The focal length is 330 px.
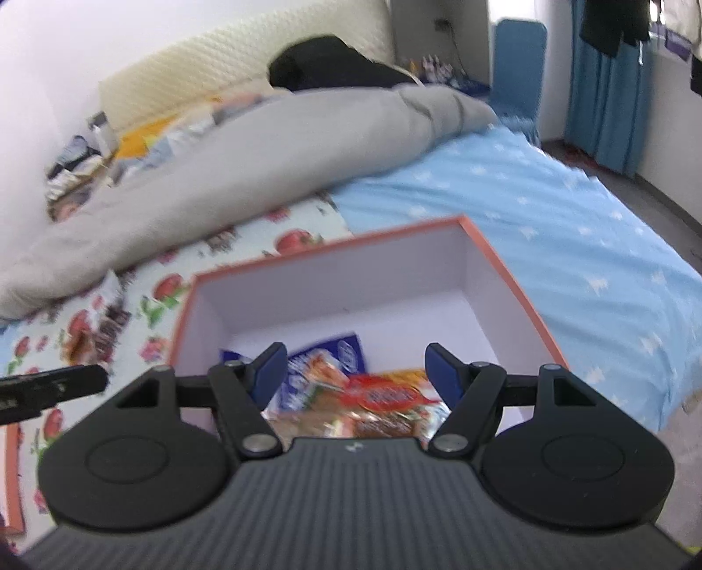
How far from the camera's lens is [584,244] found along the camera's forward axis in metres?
0.445

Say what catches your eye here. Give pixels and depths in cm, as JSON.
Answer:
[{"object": "orange box", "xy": [518, 302], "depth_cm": 26.6}]

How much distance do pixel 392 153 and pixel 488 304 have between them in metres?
0.471

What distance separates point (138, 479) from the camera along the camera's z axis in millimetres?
38

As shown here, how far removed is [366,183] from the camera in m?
0.676

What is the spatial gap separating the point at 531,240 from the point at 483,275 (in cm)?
20.7

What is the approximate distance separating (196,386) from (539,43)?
1730mm

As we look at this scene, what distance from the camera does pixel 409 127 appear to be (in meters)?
0.713

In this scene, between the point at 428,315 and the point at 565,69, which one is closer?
the point at 428,315

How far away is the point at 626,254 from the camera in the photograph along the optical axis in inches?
16.08

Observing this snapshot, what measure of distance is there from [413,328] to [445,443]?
34.8cm

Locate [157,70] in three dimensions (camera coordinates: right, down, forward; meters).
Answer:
(-1.150, -1.157, 1.349)

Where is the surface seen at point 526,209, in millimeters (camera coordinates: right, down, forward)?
(316, -114, 540)

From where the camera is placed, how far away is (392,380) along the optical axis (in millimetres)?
300

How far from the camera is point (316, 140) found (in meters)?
0.681

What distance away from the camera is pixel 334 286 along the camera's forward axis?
1.305 ft

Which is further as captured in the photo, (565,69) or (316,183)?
(565,69)

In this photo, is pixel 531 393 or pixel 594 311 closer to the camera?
pixel 531 393
